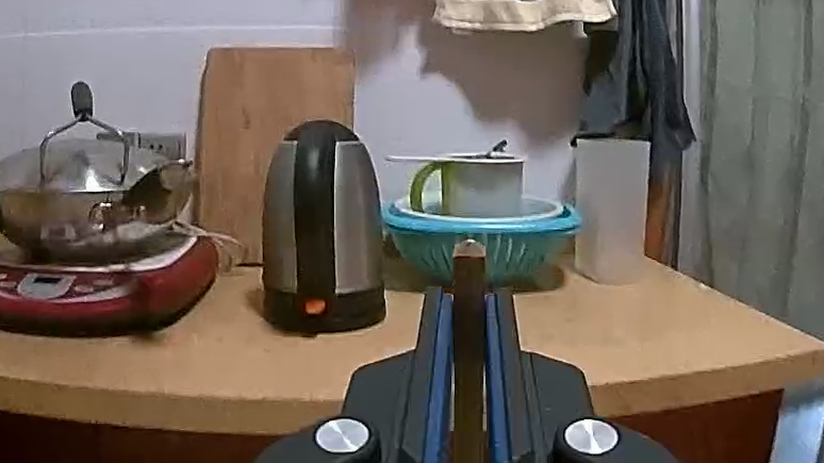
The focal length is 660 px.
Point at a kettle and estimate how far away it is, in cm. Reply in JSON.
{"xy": [322, 236], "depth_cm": 69.0}
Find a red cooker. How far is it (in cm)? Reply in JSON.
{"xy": [88, 300], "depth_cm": 61.4}
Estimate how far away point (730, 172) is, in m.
1.542
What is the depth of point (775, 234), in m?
1.572
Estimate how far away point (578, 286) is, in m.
0.932
